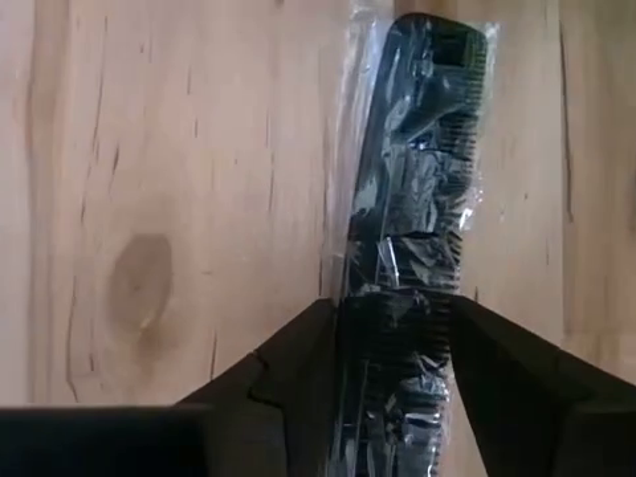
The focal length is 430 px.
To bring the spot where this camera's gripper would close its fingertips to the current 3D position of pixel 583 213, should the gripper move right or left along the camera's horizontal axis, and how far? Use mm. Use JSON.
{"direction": "right", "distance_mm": 42}

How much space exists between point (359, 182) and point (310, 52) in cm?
3.6

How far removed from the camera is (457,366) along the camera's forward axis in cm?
9.4

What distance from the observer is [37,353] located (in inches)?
4.34

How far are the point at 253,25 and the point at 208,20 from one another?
11mm

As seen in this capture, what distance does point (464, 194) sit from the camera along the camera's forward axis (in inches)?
3.61

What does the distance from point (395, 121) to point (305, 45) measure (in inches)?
1.25

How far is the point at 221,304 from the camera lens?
10.6cm

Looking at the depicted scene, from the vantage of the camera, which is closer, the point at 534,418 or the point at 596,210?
the point at 534,418

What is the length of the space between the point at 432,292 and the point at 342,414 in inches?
1.27

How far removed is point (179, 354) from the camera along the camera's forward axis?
0.349ft

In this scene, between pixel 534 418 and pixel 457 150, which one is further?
pixel 457 150

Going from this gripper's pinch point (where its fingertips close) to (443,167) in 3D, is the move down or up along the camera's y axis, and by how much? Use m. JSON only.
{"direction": "up", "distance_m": 0.035}

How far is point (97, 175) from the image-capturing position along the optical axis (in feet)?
0.362

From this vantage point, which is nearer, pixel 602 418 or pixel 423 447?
pixel 602 418

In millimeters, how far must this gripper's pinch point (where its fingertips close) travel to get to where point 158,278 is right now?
60

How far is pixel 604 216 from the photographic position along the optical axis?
96mm

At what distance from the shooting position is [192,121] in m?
0.108

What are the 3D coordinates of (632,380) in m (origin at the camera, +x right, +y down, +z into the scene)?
(0.074, 0.034, 0.094)

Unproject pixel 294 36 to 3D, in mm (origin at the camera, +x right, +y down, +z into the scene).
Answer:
(-5, -49, 106)

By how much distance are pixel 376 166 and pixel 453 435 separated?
0.208 ft

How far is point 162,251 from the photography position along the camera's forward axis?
108 millimetres

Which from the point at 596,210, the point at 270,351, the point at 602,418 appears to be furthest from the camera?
the point at 596,210

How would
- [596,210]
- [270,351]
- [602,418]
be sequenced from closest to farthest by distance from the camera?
[602,418] → [270,351] → [596,210]

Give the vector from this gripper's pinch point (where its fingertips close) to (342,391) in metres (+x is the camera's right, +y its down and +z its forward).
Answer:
(-0.015, 0.013, -0.016)

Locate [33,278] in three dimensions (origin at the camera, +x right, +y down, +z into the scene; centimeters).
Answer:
(-6.9, 1.0, 11.1)
